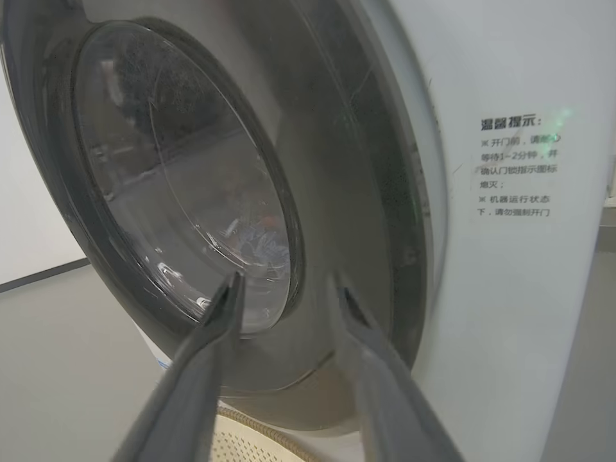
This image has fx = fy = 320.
From the viewpoint of this photo, point (20, 292) is 1.244 meters away.
In this image, point (604, 276) is behind point (606, 101) by roughly 0.590 meters.
Between point (564, 229) and point (538, 414), the one more in the foreground is point (564, 229).
The estimated depth of point (494, 311) from the camera is 0.154 meters.
From the lens, point (532, 260) is about 0.135 meters away.
The estimated distance from point (606, 101) to point (494, 311) is 0.095 meters.
